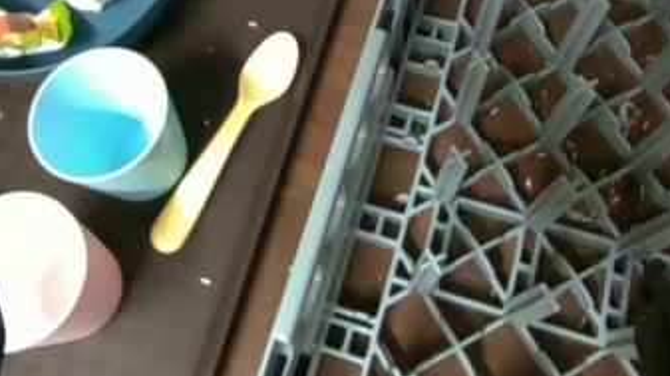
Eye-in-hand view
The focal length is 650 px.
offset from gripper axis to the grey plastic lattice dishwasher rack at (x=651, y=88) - 21.0 cm to the right / 9.0 cm down.
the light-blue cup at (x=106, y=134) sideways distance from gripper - 12.2 cm to the left.
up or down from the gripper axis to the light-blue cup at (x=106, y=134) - Down.
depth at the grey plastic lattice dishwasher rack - 39.5 cm.
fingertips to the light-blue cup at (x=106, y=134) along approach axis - 27.1 cm.
